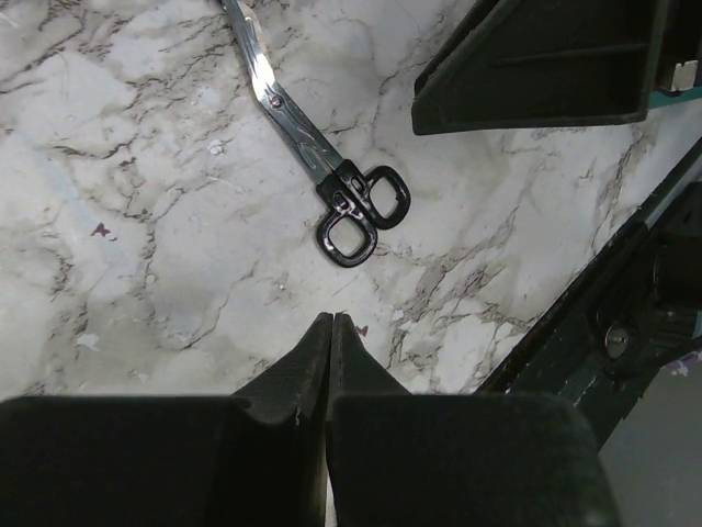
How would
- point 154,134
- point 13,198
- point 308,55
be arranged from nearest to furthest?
point 13,198
point 154,134
point 308,55

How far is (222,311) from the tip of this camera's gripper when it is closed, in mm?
81

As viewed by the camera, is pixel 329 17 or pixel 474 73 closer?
pixel 474 73

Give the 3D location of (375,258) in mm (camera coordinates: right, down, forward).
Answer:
(12, -6, 246)

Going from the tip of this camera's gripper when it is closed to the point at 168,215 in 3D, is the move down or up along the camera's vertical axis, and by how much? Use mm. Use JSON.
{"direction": "up", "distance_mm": 43}

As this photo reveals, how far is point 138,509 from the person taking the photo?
0.03 m

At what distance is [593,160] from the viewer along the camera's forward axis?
0.34 meters

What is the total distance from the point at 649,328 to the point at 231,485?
1.405ft

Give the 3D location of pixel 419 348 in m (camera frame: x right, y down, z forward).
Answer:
(0.040, 0.049, 0.265)

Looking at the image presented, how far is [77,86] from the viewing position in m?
0.17

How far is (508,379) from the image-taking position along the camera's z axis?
0.31 meters

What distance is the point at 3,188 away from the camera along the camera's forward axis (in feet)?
0.54

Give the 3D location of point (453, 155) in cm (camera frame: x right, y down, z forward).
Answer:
(6.2, -7.1, 26.7)

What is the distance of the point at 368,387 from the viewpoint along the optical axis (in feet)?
0.27

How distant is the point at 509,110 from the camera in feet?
0.53

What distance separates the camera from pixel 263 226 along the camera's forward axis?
0.21m

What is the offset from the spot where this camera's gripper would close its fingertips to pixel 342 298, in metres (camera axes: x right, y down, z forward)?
(0.000, -0.003, 0.088)

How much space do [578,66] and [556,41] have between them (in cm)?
1.2

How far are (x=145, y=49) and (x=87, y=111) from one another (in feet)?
0.12

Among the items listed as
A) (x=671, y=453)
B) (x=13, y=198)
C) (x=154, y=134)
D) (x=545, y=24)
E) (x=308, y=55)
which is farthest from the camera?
(x=671, y=453)

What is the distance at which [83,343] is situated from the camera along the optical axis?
7.07 inches

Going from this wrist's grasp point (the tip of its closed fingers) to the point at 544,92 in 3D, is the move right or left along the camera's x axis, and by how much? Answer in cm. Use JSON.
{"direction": "right", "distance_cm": 7.6}

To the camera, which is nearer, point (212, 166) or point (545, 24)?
point (545, 24)

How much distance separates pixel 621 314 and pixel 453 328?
17.4cm

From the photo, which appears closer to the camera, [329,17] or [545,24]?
[545,24]

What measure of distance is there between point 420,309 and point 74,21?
21.7 centimetres

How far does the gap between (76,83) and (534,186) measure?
0.28 m
